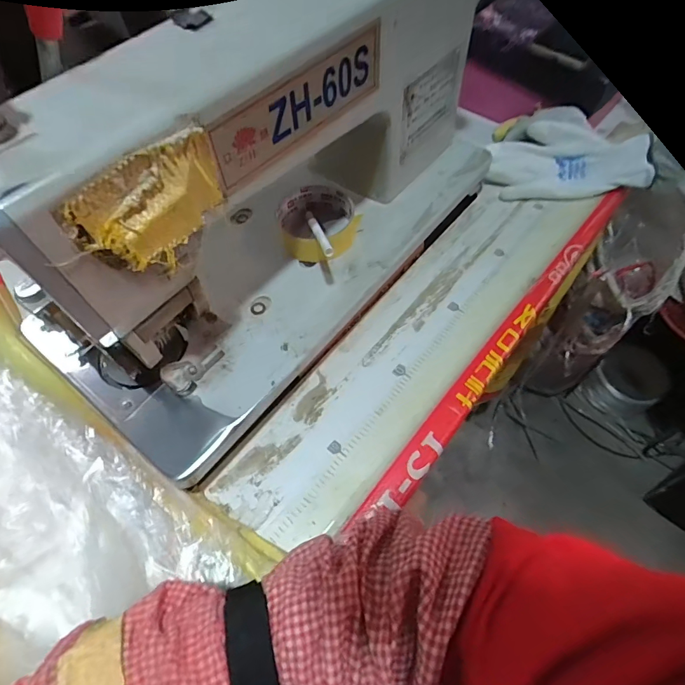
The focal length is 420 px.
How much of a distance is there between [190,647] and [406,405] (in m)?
0.251

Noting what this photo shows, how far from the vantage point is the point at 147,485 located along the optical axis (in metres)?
0.332

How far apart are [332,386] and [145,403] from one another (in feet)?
0.549

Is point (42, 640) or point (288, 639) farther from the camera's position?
point (42, 640)

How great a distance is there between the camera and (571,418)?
1222 mm

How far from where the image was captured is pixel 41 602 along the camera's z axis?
279 millimetres

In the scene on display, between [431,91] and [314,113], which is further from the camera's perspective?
[431,91]

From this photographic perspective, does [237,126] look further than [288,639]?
Yes

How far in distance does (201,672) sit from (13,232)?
22.3 centimetres

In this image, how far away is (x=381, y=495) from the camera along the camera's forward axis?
14.03 inches

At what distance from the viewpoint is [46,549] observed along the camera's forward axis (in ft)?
0.971

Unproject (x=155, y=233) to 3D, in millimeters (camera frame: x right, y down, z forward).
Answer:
(-106, -62, 237)

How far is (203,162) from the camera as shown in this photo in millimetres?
249

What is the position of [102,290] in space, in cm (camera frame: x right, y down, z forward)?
(-14.1, -3.0, 24.6)

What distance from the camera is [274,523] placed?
34.8 cm

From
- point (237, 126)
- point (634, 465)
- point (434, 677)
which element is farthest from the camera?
point (634, 465)

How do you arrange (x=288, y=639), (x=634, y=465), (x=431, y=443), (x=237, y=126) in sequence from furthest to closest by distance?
(x=634, y=465) > (x=431, y=443) > (x=237, y=126) > (x=288, y=639)

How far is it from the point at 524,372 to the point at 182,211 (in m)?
1.054

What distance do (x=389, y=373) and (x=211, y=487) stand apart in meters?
0.195

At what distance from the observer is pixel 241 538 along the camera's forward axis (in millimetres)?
329

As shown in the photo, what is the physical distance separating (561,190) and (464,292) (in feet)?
0.646

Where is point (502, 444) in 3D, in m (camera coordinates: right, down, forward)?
(0.443, 0.283, 1.164)

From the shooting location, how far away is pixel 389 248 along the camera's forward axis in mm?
434
